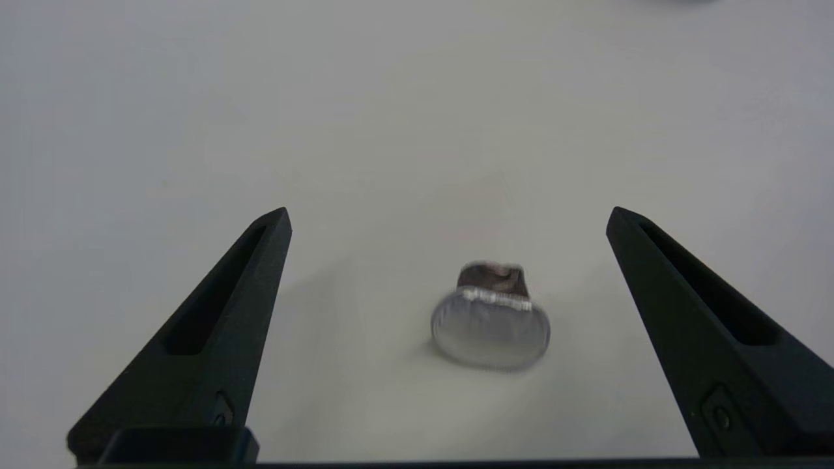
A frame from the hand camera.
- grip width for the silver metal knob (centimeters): 3.3
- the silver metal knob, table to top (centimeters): 2.9
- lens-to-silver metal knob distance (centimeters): 12.5
